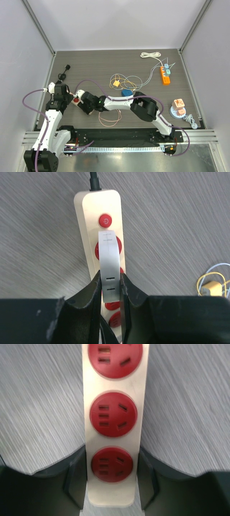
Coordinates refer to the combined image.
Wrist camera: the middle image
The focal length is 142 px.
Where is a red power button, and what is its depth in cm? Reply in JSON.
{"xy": [104, 220], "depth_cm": 15.8}
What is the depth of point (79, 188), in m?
0.218
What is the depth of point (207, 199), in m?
0.327
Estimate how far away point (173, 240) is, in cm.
30.9
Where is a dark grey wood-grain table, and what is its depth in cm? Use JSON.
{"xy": [179, 225], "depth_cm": 30.8}
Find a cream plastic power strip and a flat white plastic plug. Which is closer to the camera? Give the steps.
Cream plastic power strip: pixel (86, 215), depth ≈ 14.9 cm
Flat white plastic plug: pixel (109, 250), depth ≈ 11.8 cm
Comparison: 11.8 < 14.9
Closer to the camera: flat white plastic plug
